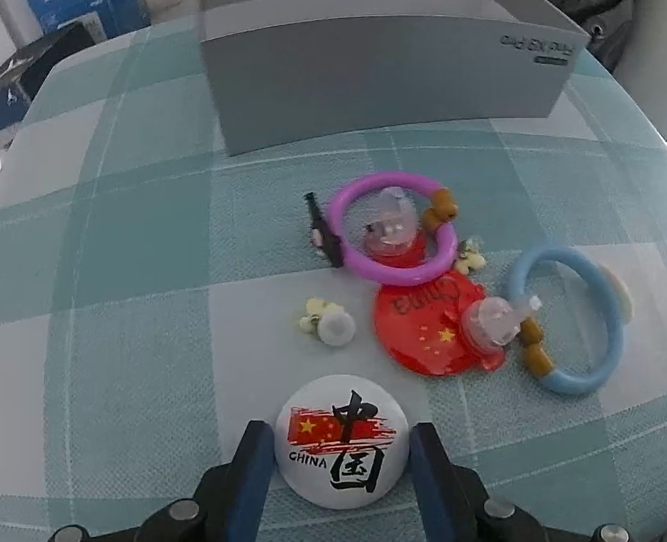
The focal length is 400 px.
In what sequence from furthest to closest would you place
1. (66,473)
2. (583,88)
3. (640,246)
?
1. (583,88)
2. (640,246)
3. (66,473)

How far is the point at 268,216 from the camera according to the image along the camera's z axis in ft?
0.525

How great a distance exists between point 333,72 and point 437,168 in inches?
2.50

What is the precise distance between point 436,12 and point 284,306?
22.2 centimetres

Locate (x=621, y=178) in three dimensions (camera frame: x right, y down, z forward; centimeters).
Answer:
(16.3, -6.1, 18.2)

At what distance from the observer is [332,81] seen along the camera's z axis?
0.508ft

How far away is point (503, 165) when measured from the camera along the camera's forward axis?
0.179m

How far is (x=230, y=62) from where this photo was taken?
0.133 meters

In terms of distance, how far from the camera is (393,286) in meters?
0.139

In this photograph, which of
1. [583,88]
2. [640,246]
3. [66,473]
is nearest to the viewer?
[66,473]

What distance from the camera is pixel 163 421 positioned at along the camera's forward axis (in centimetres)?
12.0

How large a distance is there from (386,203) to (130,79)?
0.636ft

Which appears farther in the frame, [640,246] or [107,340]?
[640,246]

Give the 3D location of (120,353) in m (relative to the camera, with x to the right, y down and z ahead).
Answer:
(-0.080, 0.028, 0.131)

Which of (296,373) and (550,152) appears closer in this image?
(296,373)

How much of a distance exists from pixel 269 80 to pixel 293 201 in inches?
2.06

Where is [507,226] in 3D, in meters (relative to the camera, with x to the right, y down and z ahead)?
(0.074, -0.021, 0.161)

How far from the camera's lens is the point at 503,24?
140 mm

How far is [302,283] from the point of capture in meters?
0.146

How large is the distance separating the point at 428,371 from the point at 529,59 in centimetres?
15.8

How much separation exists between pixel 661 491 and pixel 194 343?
0.198 metres

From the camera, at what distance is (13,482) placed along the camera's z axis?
0.336 ft

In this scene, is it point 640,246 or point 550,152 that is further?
point 550,152
